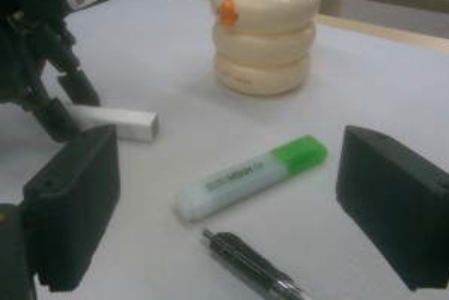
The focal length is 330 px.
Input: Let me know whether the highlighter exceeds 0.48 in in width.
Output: yes
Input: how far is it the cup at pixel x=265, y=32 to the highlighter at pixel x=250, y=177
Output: 5.3 in
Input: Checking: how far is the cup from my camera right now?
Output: 11.4 in
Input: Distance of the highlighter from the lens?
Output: 9.0 in
